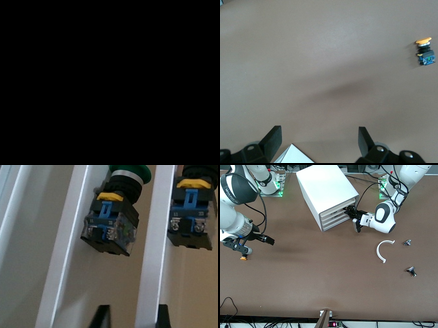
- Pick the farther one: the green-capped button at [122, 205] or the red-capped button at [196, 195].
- The green-capped button.
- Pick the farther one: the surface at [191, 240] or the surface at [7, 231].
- The surface at [7, 231].
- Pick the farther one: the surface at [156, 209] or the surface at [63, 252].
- The surface at [63, 252].
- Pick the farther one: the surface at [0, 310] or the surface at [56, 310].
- The surface at [0, 310].
